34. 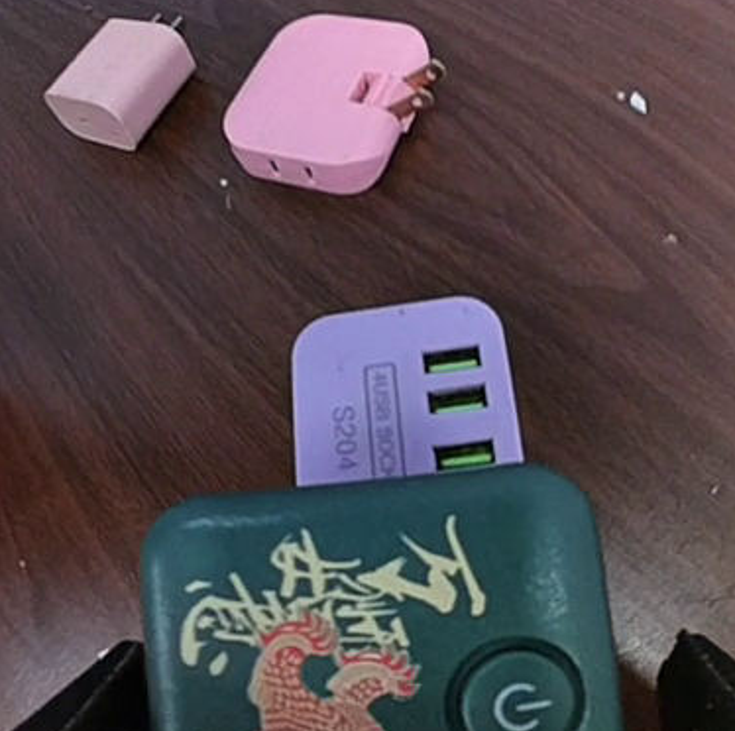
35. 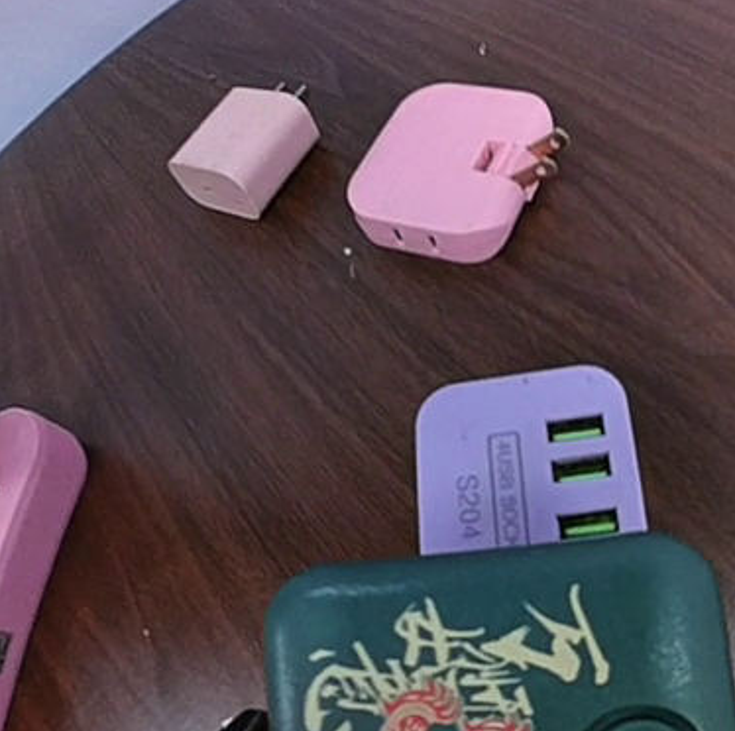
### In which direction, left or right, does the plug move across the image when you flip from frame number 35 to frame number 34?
left

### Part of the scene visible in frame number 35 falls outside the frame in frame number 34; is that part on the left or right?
left

